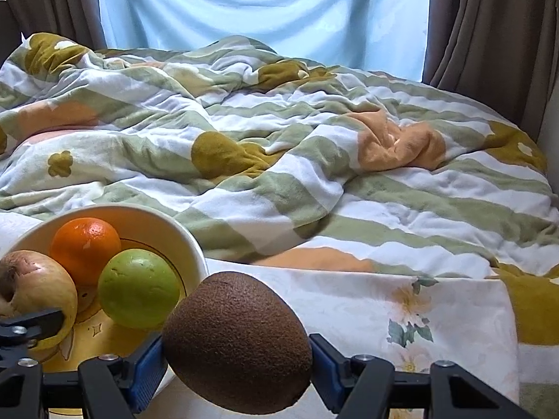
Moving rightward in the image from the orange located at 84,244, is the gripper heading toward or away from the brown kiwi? toward
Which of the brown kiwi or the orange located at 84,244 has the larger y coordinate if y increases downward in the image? the brown kiwi
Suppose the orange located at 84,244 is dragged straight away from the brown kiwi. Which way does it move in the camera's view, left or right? left
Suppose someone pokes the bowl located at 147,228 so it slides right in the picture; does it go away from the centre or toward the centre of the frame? toward the centre
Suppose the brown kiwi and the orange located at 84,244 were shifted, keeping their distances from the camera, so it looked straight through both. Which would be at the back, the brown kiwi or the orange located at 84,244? the orange
